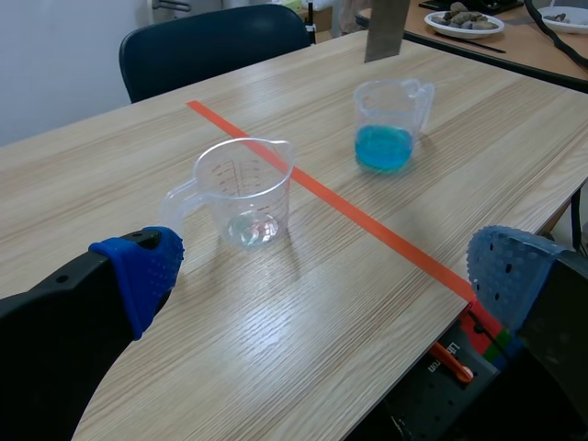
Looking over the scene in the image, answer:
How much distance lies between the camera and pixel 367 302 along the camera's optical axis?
33.1 cm

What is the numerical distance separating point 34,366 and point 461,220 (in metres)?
0.413

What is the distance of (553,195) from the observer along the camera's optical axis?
0.434 metres

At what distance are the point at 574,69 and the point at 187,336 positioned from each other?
32.79 inches

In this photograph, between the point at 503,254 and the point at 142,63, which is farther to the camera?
the point at 142,63

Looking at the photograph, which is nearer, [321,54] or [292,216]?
[292,216]

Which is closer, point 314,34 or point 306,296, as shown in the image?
point 306,296

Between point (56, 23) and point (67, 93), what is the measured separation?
21.7cm

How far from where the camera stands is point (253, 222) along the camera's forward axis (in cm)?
34.0

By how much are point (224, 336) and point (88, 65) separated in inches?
57.29

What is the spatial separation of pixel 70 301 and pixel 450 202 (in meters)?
0.424

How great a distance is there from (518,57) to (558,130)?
29.0 centimetres

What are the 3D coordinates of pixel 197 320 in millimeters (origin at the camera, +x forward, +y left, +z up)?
(321, 89, -82)

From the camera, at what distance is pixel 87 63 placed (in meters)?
1.346

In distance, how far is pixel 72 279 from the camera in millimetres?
75

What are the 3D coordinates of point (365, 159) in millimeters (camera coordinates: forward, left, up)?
(472, -90, 90)

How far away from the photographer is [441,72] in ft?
2.302

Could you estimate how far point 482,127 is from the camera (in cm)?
54.9

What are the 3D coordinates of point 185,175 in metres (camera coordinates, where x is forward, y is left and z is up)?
(0.474, 0.146, 0.070)

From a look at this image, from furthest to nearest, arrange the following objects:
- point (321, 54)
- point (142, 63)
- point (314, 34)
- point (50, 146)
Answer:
point (314, 34), point (321, 54), point (142, 63), point (50, 146)

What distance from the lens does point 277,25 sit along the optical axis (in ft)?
2.633

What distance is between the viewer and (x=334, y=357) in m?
0.295

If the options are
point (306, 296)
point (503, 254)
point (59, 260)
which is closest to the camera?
point (503, 254)
